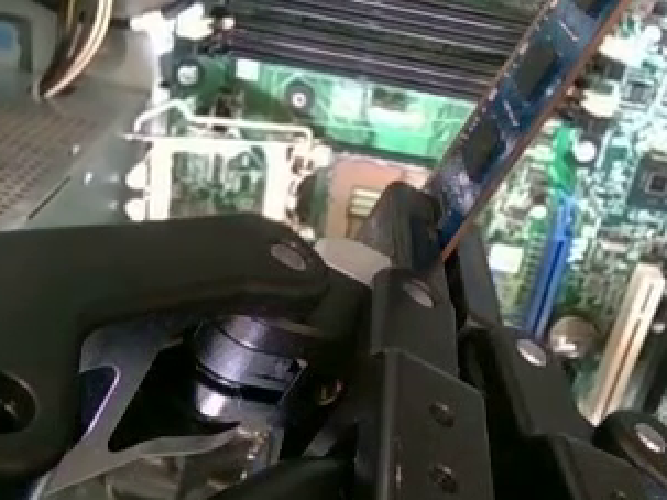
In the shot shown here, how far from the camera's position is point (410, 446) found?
0.084m

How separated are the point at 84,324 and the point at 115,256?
0.043ft

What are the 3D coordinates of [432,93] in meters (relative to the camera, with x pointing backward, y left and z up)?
(-0.328, -0.038, 0.059)

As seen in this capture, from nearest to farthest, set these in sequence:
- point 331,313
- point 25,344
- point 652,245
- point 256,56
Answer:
point 25,344, point 331,313, point 256,56, point 652,245

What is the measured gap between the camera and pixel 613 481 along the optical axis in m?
0.093

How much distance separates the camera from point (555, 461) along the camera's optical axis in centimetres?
9.4

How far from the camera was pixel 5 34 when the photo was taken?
346 millimetres

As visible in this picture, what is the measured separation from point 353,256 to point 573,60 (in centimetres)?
4.6

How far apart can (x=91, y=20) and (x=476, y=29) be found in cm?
14.2

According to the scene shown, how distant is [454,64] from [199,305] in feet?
0.805

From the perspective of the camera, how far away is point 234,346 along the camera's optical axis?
107mm

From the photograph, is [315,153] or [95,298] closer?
[95,298]

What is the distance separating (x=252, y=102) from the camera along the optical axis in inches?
13.39

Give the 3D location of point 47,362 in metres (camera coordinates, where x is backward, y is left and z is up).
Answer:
(-0.077, 0.025, -0.010)

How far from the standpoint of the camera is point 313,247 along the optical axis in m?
0.130

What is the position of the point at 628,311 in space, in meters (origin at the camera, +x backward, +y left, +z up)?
(-0.357, -0.124, -0.026)

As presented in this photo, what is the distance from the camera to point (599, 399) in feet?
1.237

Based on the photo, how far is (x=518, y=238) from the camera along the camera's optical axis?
0.358 meters

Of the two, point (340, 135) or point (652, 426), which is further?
point (340, 135)

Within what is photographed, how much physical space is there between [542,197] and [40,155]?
18.9cm

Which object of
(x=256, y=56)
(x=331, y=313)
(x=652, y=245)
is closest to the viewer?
(x=331, y=313)

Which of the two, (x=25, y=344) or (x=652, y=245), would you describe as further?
(x=652, y=245)
